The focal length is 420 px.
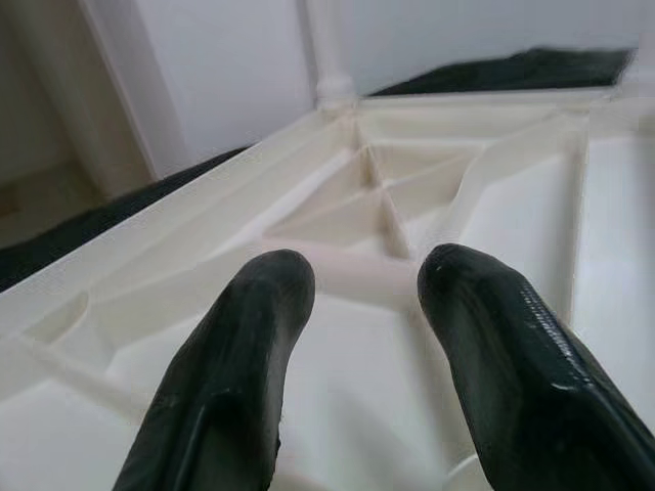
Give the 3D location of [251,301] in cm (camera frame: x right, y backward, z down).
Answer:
(-1.4, -7.2, 0.9)

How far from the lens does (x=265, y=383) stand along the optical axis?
0.207 ft

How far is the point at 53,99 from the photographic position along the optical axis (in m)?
0.88

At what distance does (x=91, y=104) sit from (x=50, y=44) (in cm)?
14.6

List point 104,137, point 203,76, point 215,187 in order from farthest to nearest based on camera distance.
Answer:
point 104,137 > point 203,76 > point 215,187

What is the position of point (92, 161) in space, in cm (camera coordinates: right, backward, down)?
(-50.7, -87.7, -18.1)

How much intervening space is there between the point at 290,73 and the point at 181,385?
468 millimetres

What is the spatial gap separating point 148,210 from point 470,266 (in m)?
0.27

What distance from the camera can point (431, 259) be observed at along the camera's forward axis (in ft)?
0.32

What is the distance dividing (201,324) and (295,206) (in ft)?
0.82

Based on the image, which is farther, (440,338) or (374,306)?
(374,306)

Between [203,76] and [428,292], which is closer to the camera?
[428,292]

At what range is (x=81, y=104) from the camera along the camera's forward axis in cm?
83.1

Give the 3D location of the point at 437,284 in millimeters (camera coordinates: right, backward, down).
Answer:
(23, -89, 8)

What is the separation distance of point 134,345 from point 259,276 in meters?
0.15

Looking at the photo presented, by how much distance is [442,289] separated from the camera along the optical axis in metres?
0.09

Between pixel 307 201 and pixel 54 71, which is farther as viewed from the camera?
pixel 54 71

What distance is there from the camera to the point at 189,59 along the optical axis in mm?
431

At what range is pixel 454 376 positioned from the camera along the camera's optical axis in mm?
86

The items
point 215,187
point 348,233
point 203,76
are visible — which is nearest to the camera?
point 348,233

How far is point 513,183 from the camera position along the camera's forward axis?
0.27 m

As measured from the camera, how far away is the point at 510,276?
73 millimetres

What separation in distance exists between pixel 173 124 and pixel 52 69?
0.61 metres
